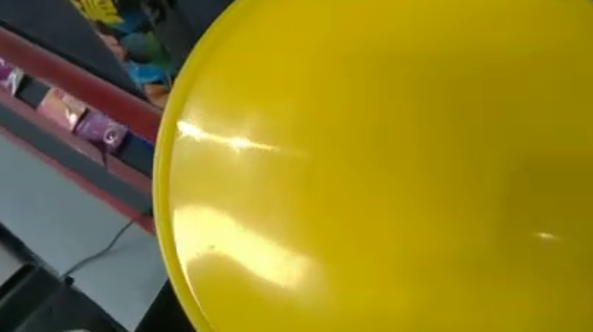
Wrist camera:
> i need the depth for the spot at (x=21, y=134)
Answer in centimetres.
Roughly 167.8 cm.
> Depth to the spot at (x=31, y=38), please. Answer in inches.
Approximately 20.8 in.
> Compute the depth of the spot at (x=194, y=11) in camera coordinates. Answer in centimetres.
Looks like 50.8 cm.
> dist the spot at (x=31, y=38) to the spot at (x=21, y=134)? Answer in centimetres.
Approximately 131.3 cm.
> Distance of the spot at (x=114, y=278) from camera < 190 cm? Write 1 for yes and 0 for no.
1
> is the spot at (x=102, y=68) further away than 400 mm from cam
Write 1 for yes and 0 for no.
1
